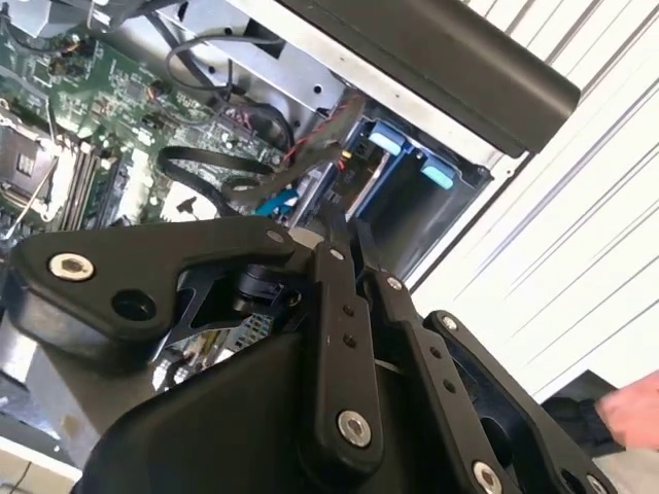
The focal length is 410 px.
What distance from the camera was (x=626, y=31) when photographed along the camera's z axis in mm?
283

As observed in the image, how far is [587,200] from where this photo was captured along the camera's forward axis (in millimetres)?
343

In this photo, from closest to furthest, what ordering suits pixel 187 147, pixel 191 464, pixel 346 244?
pixel 191 464
pixel 346 244
pixel 187 147

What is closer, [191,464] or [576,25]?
[191,464]

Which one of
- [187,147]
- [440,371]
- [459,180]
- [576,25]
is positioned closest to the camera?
[440,371]

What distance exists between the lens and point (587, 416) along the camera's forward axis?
0.588 meters

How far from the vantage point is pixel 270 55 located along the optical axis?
238 mm

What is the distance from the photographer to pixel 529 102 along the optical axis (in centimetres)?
17.0

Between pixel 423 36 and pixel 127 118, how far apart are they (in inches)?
11.16

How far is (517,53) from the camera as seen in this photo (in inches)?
6.59

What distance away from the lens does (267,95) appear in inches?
13.16

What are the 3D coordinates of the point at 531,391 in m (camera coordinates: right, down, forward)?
(0.228, 0.164, 0.453)

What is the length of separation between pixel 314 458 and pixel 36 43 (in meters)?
0.410

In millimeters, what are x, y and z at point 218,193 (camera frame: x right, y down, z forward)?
(-97, -45, 361)

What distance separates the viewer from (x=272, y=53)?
23.7 centimetres

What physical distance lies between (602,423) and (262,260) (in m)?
0.673

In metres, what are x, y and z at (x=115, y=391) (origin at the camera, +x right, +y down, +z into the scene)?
(-0.035, 0.024, 0.066)

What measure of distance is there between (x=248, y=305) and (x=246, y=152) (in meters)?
0.264

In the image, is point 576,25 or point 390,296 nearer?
point 390,296

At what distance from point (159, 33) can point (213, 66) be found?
4.7cm

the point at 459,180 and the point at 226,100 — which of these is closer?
the point at 459,180

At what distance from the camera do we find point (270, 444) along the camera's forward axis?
65 millimetres

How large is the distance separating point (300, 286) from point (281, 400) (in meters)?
0.043
